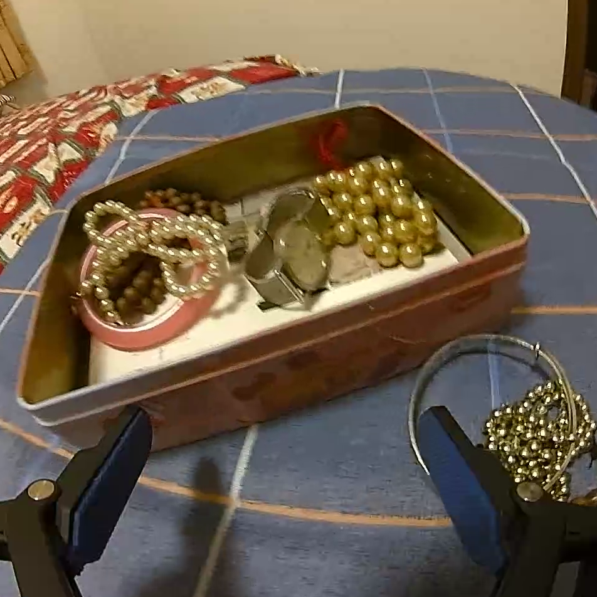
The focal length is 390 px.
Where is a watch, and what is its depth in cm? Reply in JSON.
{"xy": [287, 262], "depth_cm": 16.3}
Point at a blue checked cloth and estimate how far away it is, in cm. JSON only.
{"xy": [295, 551], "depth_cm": 10.9}
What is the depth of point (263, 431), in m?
0.142
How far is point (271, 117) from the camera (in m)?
0.321
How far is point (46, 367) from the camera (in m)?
0.139
